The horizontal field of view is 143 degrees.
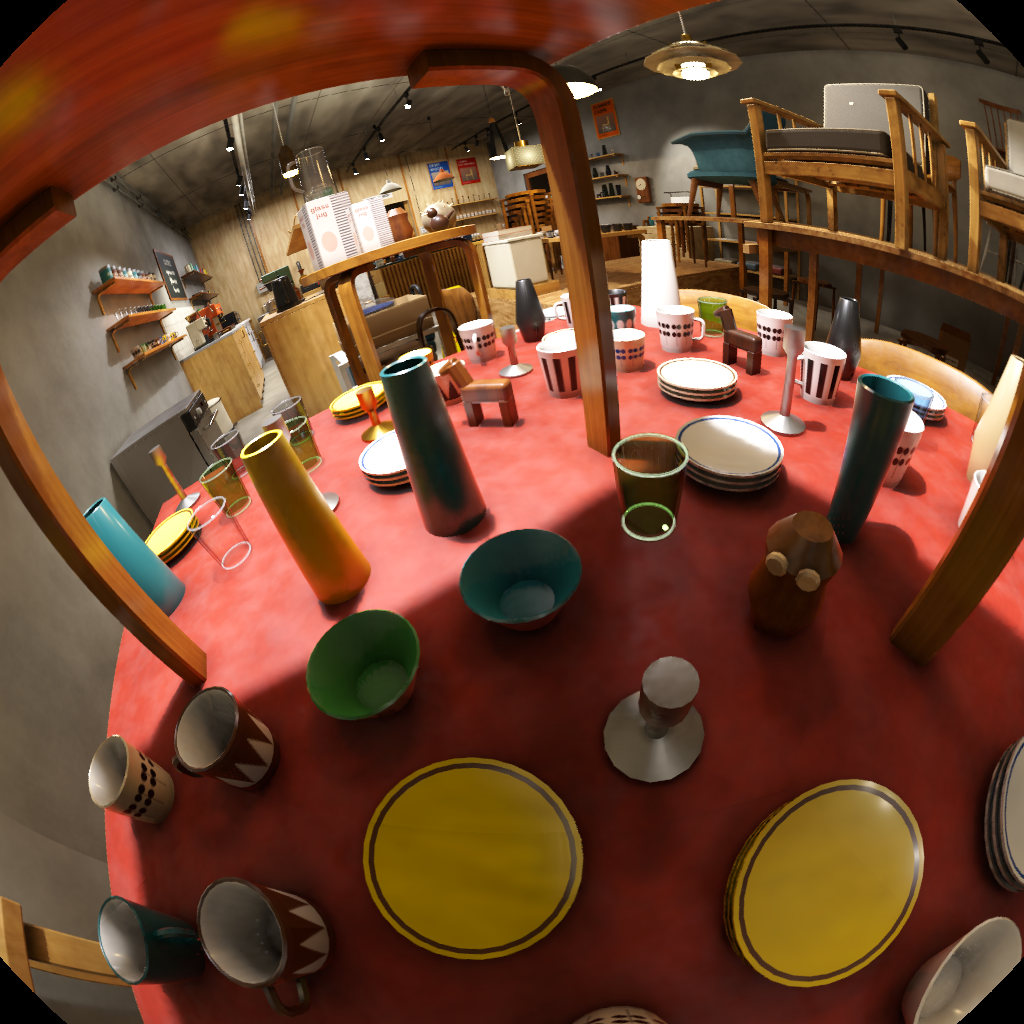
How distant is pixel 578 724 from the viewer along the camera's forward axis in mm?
259

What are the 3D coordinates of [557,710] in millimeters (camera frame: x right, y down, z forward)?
(33, 144, 271)

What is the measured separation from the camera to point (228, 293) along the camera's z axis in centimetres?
547.6

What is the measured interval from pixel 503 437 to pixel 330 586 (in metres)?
0.324

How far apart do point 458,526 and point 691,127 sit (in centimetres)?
607.2

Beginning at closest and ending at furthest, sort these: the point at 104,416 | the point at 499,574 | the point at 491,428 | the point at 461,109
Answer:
the point at 499,574
the point at 491,428
the point at 104,416
the point at 461,109

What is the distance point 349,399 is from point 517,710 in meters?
0.744

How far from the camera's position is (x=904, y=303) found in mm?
2416

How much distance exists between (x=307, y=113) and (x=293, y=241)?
8.576 ft

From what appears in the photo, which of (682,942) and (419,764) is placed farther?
(419,764)

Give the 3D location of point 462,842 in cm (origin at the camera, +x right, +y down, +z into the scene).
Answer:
(-2.9, 19.6, 18.6)

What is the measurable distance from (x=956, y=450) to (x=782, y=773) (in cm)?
60.6

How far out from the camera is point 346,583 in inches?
15.23

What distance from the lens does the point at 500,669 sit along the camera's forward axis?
1.006 ft

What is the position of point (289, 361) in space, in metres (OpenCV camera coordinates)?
(-1.399, -0.946, 2.190)

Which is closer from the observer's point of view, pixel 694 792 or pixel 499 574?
pixel 694 792

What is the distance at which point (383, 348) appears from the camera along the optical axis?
1.689 meters

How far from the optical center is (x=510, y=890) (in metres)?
0.159

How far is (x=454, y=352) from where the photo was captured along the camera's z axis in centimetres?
156.1

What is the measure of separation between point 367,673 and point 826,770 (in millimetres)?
365

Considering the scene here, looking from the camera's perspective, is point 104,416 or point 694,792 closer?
point 694,792

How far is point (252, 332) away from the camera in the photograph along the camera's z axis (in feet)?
17.940

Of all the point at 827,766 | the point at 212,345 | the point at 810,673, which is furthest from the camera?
the point at 212,345
